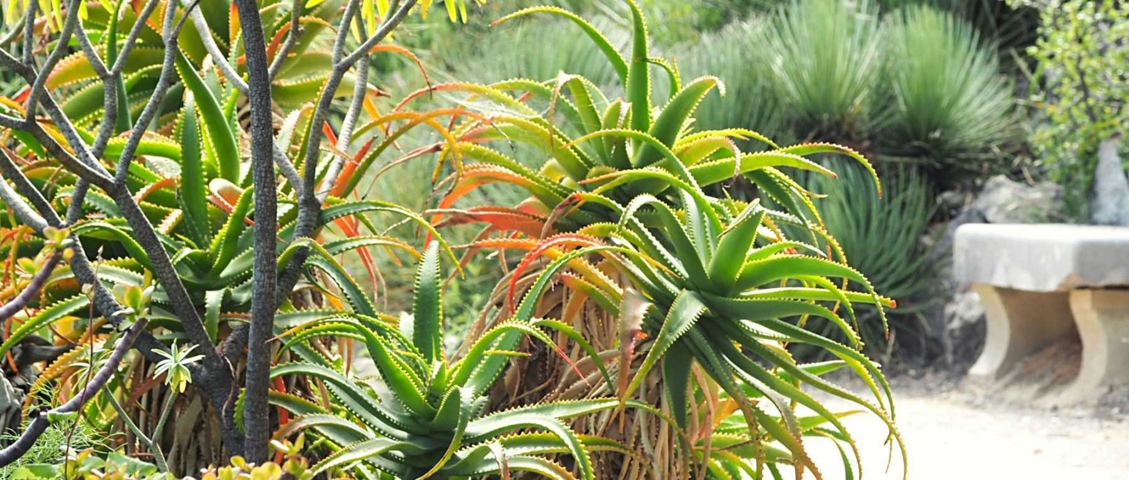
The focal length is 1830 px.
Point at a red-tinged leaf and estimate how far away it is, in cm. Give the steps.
Location: (492, 218)
Endpoints: (428, 211), (543, 223)
Apparent span = sqrt((543 - 428)**2 + (223 - 211)**2) = 116 px
True span ~ 19.6 cm
Depth = focal length * true span / apparent span = 1830 * 19.6 / 116 = 309.2 cm
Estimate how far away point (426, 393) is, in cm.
284.5
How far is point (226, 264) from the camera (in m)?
2.939
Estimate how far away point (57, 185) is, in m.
3.066
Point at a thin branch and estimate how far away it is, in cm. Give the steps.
Location: (347, 123)
Endpoints: (322, 202), (362, 22)
Apparent span = sqrt((362 - 322)**2 + (202 - 22)**2) = 184 px
True span ~ 30.0 cm
Depth = focal length * true span / apparent span = 1830 * 30.0 / 184 = 298.4 cm
